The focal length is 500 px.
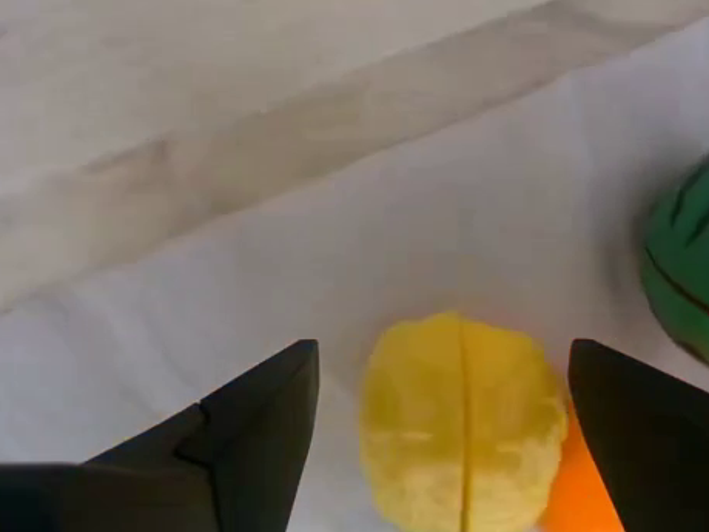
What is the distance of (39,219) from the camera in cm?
11.8

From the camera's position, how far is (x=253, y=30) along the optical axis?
115 millimetres

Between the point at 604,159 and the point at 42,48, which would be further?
the point at 604,159

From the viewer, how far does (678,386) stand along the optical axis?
0.076 meters

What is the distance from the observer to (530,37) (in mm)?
123

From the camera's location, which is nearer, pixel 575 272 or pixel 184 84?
pixel 184 84

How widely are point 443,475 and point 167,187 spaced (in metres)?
0.089

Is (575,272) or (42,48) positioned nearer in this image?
(42,48)

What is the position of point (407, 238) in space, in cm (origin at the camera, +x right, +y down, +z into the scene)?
(1.4, -0.7, 13.0)

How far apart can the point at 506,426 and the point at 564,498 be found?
0.034 m

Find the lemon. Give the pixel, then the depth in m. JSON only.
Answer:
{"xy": [464, 424], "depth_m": 0.103}

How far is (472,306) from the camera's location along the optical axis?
137mm

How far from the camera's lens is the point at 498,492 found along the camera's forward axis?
0.336 ft

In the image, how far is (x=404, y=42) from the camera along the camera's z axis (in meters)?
0.119

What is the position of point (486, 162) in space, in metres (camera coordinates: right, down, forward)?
(0.035, -0.027, 0.128)

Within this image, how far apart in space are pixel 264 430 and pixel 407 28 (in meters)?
0.096

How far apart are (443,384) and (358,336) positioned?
34 millimetres

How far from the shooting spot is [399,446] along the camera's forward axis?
10.7 cm
